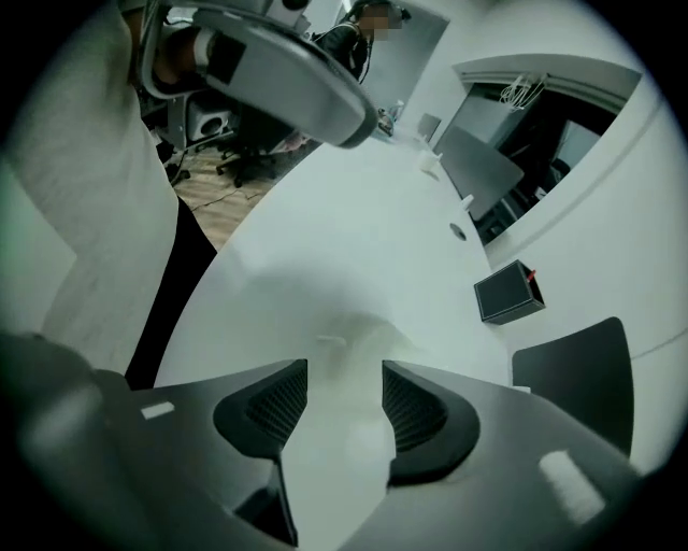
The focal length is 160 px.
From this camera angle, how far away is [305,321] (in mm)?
185

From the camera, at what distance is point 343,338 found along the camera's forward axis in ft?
0.619

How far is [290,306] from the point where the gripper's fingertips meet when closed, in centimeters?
10.2

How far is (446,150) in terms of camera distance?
697 millimetres

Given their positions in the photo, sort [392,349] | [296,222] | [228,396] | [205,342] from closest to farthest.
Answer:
[228,396] → [205,342] → [392,349] → [296,222]

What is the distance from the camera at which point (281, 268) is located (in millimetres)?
206

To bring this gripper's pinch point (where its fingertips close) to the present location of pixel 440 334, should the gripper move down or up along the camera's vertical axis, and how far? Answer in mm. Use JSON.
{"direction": "down", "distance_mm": 39}

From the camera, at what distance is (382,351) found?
0.195 meters

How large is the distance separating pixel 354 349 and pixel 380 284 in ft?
0.334

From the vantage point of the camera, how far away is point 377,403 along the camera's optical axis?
16.4 centimetres

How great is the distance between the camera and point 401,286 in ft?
0.823

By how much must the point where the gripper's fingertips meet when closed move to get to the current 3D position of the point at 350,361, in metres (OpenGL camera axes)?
(0.014, -0.046, -0.073)

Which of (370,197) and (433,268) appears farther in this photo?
(370,197)

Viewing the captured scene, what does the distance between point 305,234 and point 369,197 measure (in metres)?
0.191

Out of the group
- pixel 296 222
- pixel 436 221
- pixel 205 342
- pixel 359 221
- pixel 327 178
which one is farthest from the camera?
pixel 436 221

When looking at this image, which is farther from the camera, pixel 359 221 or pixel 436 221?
pixel 436 221

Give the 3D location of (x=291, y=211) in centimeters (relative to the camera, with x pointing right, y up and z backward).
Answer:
(-9.1, 11.2, -25.8)

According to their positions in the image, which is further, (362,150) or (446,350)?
(362,150)

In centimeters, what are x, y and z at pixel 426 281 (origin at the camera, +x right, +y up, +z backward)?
(14.6, -0.8, -27.4)

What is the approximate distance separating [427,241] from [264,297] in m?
0.332

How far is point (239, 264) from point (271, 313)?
0.265 ft

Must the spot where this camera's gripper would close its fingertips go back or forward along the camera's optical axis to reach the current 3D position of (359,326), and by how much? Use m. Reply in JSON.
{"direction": "forward", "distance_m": 0.095}

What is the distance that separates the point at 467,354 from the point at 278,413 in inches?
11.93

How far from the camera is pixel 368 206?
1.069 ft

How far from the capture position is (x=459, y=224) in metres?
0.437

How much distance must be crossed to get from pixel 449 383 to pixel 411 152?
0.987 metres

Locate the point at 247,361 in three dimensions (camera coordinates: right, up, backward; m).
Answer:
(-0.104, -0.090, -0.147)
